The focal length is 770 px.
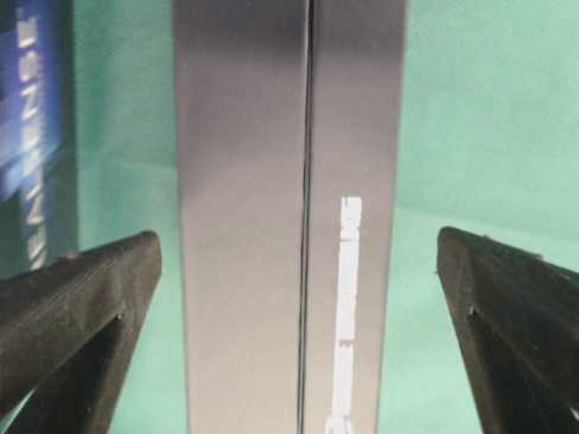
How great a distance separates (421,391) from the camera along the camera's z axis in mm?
310

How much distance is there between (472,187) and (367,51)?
0.443ft

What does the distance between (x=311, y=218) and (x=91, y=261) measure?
55mm

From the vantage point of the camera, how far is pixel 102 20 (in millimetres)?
260

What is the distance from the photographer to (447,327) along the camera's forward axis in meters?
0.299

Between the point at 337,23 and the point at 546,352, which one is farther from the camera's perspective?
the point at 337,23

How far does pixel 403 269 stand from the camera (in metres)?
0.291

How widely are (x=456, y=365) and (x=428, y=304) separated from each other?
0.098 feet

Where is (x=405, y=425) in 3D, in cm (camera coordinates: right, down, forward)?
(4.7, 8.5, 31.6)

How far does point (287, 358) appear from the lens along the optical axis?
7.13 inches

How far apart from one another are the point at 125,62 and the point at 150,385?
131mm

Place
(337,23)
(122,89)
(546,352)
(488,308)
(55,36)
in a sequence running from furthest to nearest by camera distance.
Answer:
(122,89) > (55,36) > (337,23) > (488,308) > (546,352)

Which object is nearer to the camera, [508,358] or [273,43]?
[508,358]

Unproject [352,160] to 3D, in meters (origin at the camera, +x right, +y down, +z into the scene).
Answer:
(0.013, -0.012, 0.164)

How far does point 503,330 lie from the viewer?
0.120m

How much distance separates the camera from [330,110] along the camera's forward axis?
0.160 meters

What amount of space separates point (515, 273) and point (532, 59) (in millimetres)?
163

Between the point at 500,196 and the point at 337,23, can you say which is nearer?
the point at 337,23

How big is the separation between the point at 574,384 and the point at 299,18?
0.295ft

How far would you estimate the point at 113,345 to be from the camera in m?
0.135

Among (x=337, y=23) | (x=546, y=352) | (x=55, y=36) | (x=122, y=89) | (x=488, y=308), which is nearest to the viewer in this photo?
(x=546, y=352)

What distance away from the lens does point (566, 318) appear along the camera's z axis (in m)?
0.098

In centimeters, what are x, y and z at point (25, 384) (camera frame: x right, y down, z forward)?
(-3.5, 2.2, 10.2)
